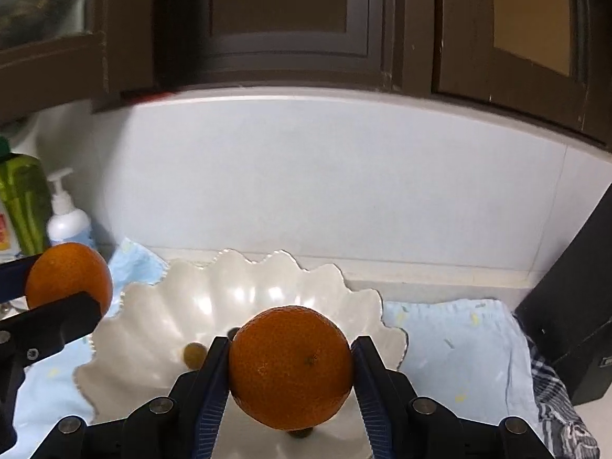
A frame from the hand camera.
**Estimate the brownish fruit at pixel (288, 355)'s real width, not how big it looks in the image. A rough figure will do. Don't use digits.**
four centimetres

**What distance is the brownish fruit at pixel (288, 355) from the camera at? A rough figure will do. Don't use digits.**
ten centimetres

